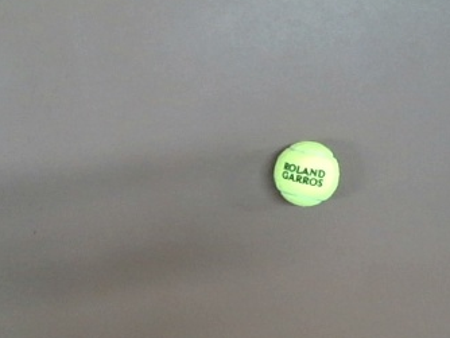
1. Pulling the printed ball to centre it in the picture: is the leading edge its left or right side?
left
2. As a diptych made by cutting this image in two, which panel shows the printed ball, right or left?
right
